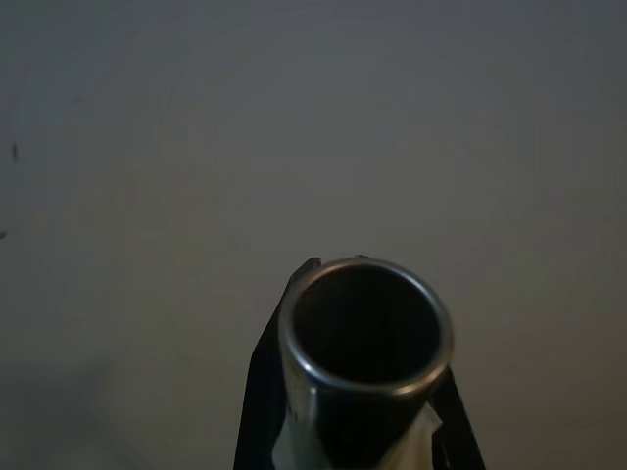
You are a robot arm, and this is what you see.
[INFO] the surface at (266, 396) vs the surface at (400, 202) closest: The surface at (266, 396)
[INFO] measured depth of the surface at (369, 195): 374 mm
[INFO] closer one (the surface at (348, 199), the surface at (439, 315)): The surface at (439, 315)
